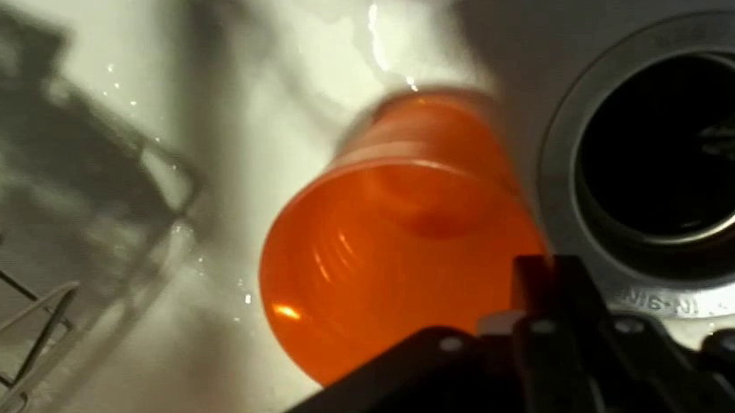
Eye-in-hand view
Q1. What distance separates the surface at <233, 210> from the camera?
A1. about 10.2in

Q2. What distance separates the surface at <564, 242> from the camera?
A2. about 9.6in

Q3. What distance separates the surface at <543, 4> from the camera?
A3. about 8.6in

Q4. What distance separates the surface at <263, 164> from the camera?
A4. about 9.9in

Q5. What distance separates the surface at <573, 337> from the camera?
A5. about 4.8in

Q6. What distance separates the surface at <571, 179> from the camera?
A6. about 9.3in

